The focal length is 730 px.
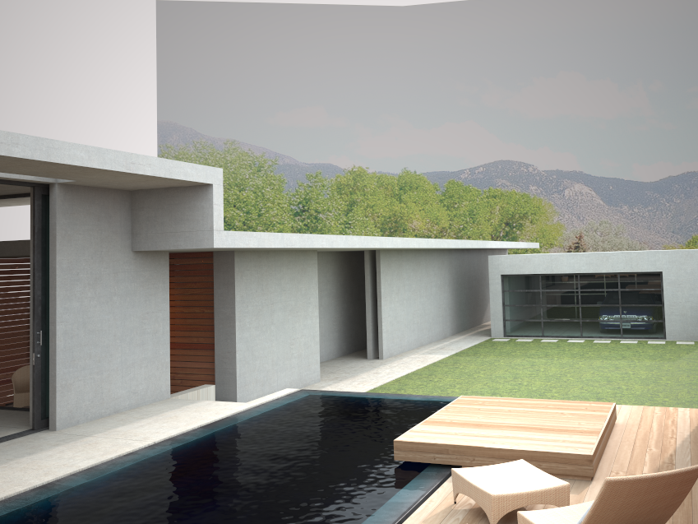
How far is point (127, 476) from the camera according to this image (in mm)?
7690

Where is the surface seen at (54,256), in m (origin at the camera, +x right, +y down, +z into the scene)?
(-3.92, -0.09, 9.87)

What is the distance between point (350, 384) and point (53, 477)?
8.92 m

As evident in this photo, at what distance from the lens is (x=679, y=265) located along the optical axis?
72.8 feet

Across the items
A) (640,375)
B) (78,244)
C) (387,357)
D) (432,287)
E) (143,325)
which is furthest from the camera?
(432,287)

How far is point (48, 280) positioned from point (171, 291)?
459 cm

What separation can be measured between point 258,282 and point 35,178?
5.55m

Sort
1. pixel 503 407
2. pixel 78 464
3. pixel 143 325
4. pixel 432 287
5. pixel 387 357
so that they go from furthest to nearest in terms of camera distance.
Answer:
pixel 432 287 > pixel 387 357 > pixel 143 325 > pixel 503 407 > pixel 78 464

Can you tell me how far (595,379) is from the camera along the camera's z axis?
15770 mm

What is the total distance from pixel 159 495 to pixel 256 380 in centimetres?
722

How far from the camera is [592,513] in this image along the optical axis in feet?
14.5

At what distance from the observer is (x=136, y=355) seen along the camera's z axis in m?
11.3

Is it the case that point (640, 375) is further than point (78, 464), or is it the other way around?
point (640, 375)

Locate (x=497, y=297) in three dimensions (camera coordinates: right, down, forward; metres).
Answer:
(5.06, 1.20, 24.66)

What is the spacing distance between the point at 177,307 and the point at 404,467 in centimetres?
806

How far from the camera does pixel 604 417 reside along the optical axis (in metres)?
8.35

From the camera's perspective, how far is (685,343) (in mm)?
21503

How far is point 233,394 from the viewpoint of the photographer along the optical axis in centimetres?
1368

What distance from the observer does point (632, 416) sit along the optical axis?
9.40 m

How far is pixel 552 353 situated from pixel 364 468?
13.9 meters

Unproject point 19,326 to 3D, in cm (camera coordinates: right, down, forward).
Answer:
(-692, 135, 1569)

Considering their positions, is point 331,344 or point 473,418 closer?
point 473,418

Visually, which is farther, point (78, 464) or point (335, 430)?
point (335, 430)
